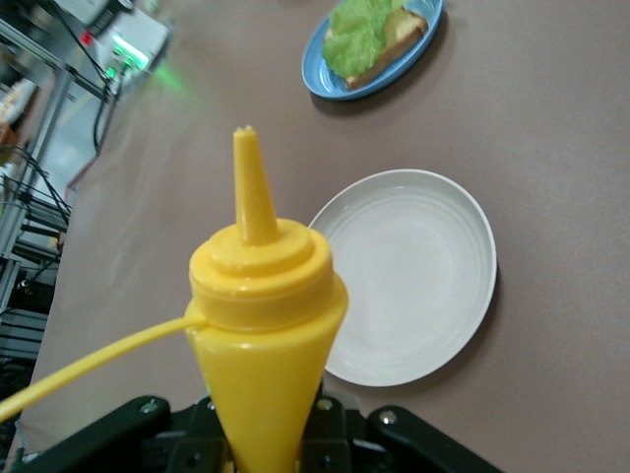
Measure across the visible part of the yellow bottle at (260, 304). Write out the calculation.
Real size ≈ 4.1 cm
Opposite edges: (191, 283), (337, 329)
Apparent size = √((337 - 191)² + (329 - 283)²) = 153 px
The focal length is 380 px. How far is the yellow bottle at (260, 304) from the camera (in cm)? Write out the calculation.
Distance from the camera = focal length · real size / apparent size = 380 · 4.1 / 153 = 10.2 cm
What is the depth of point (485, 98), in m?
0.373
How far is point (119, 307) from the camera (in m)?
0.610
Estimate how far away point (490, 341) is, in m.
0.289
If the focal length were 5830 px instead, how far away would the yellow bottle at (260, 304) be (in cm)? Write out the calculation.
Distance from the camera = focal length · real size / apparent size = 5830 · 4.1 / 153 = 156.2 cm
